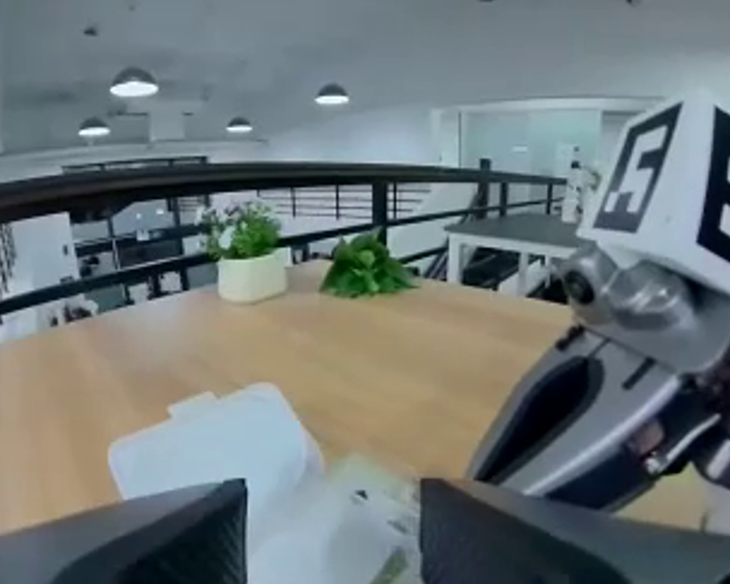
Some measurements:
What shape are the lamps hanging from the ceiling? They are dome-shaped, like upside-down bowls.
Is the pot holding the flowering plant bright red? No, the pot is white or cream.
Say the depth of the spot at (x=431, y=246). Approximately 1.97 m
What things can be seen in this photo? Wooden table, green plants, white pot, white plastic container, black railing, ceiling lamps, robot parts, another table
